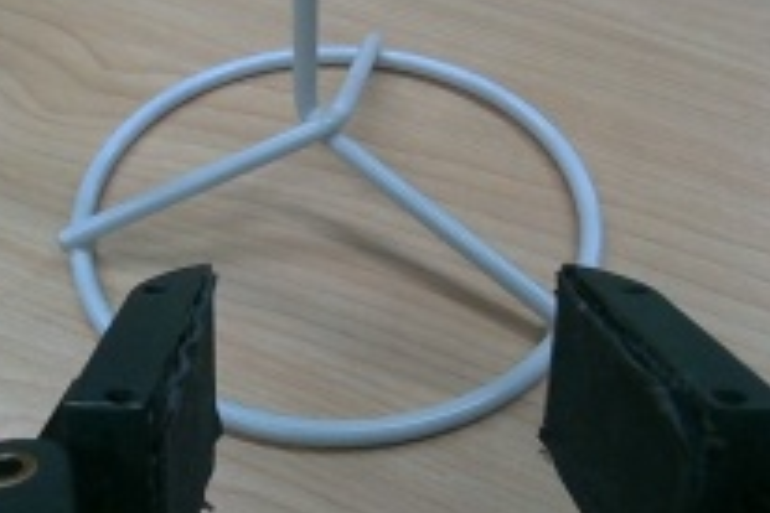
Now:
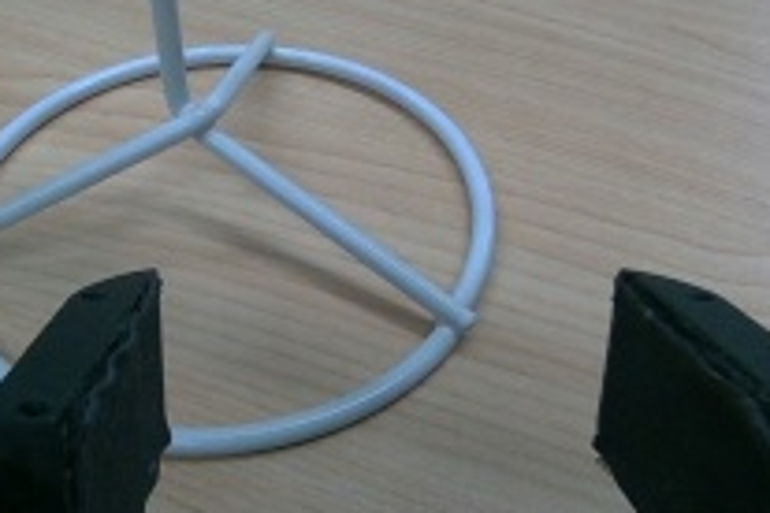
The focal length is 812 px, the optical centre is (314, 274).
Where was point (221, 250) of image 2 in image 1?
[337, 249]
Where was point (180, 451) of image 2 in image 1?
[305, 441]
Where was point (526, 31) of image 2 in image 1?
[626, 40]
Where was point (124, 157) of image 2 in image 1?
[254, 158]
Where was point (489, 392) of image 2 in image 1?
hidden
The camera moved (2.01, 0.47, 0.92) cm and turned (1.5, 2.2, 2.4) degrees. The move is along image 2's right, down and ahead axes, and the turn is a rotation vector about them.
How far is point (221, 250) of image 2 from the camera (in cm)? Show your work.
In image 1: (337, 249)
Lens distortion: small
With the camera's turn undone = (337, 249) rotated by (-1.5, -2.2, -2.4) degrees = (305, 270)
Disparity in x = 305 − 221 = 84 px
Pixels from centre = 305 − 314 = -9 px
Depth = (focal length × move right − pixels from centre × move ahead) / disparity = (812 × 2.01 − (-9) × 0.92) / 84 = (1632.12 − (-8.28)) / 84 = 1640.4 / 84 = 19.5 cm
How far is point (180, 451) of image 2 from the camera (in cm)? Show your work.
In image 1: (305, 441)
Lens distortion: small
With the camera's turn undone = (305, 441) rotated by (-1.5, -2.2, -2.4) degrees = (281, 464)
Disparity in x = 281 − 180 = 101 px
Pixels from centre = 281 − 314 = -33 px
Depth = (focal length × move right − pixels from centre × move ahead) / disparity = (812 × 2.01 − (-33) × 0.92) / 101 = (1632.12 − (-30.36)) / 101 = 1662.48 / 101 = 16.5 cm
